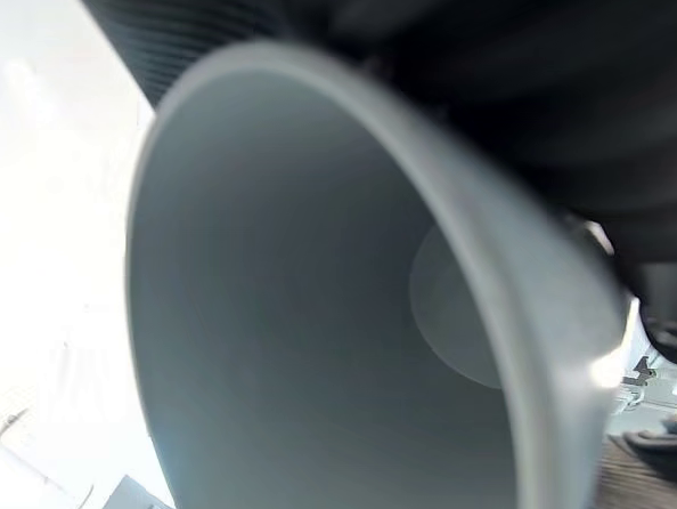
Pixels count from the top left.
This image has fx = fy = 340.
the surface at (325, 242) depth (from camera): 4.7 in
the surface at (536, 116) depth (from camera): 2.2 in
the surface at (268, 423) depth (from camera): 4.1 in
